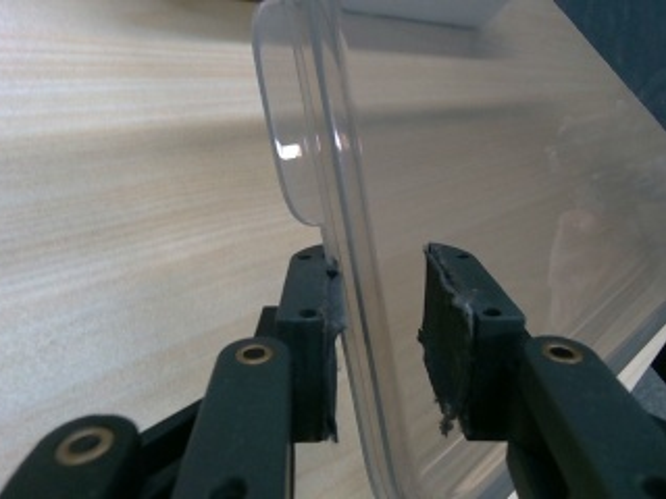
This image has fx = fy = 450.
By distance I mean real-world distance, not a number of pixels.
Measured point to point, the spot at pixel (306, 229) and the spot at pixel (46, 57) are 110 mm apart.
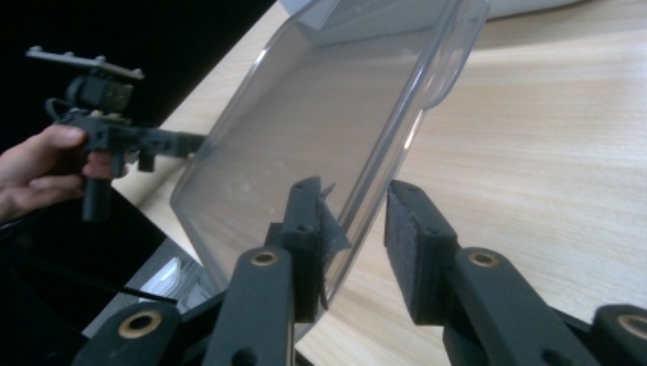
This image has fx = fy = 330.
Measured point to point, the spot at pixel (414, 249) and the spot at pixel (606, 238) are 103 mm apart.
